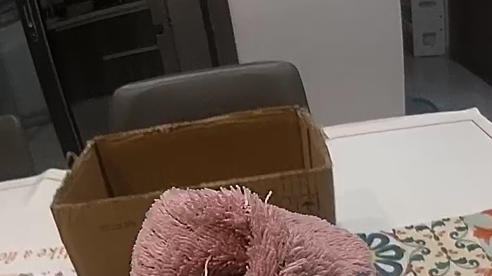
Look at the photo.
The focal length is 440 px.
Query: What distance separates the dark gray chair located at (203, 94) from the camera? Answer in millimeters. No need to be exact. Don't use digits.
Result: Seven hundred eighty-four millimetres
